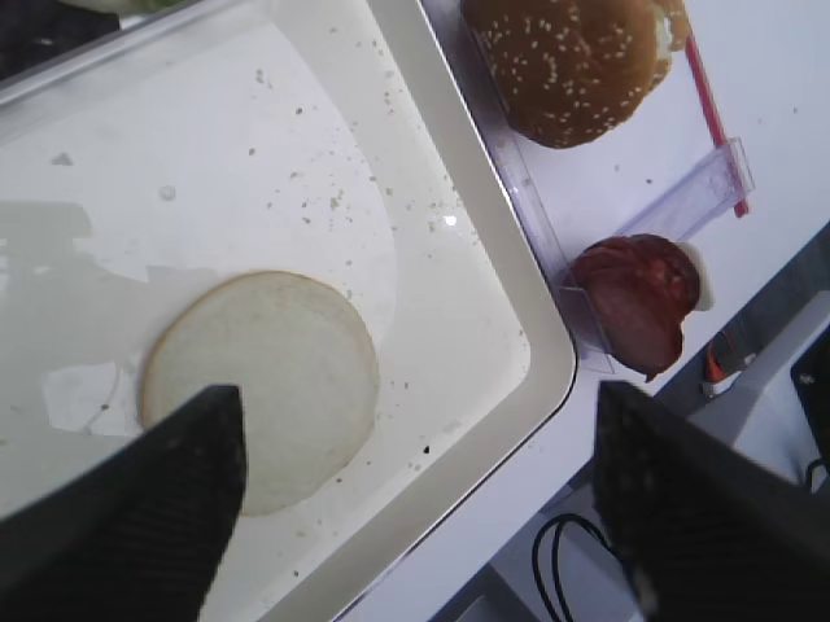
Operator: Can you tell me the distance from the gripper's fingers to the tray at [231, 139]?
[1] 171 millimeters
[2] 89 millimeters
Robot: [1] 171 millimeters
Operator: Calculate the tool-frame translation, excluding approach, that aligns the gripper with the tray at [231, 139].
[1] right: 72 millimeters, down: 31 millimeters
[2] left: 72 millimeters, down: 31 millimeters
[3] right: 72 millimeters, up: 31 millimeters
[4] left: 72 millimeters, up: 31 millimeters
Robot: [4] left: 72 millimeters, up: 31 millimeters
